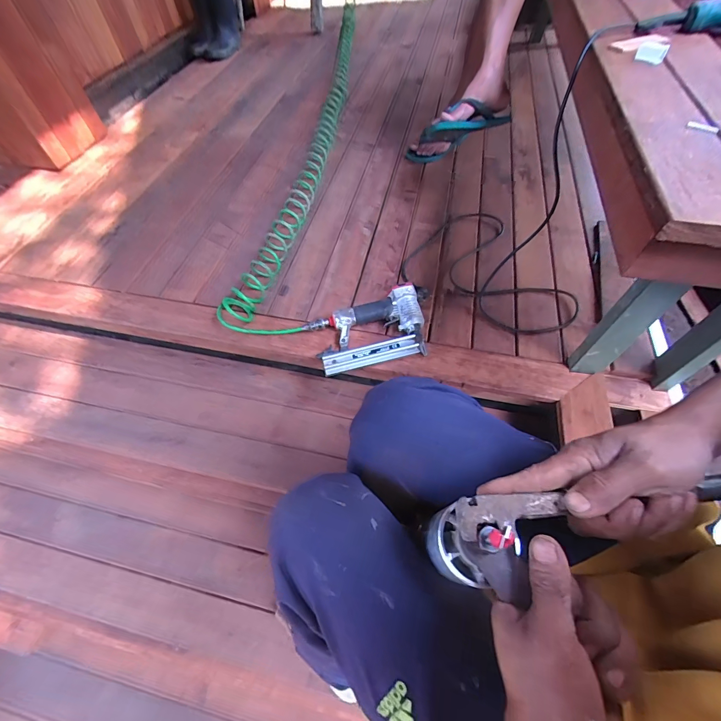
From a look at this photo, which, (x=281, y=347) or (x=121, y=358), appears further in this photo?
(x=121, y=358)

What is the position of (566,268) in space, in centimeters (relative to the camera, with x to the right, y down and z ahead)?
(50.9, -22.7, 85.4)

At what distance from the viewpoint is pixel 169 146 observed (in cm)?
116.5

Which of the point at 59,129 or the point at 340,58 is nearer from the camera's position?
the point at 59,129

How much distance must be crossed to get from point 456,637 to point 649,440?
8.55 inches

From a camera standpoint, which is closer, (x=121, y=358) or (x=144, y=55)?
(x=121, y=358)

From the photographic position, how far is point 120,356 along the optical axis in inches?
33.94

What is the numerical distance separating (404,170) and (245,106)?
0.682m

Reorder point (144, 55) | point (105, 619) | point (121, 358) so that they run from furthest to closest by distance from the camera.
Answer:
point (144, 55)
point (121, 358)
point (105, 619)

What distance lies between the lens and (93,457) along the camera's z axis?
0.753m

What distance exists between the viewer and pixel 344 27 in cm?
153.3

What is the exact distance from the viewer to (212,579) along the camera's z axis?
2.325 feet

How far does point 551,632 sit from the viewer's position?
0.216m

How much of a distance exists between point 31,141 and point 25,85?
138mm

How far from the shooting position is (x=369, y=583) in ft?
0.960

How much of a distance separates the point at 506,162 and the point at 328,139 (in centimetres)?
56.6

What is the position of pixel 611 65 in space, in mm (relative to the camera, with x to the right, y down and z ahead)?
(360, -422, 496)

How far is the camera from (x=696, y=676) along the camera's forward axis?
0.213 metres

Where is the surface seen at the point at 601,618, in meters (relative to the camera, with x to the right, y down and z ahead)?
(0.159, 0.170, 0.229)

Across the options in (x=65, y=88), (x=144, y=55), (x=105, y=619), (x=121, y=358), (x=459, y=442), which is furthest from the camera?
(x=144, y=55)

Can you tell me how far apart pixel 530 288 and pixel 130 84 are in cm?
160.9

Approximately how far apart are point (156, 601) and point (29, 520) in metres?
0.364

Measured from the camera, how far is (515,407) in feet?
2.438
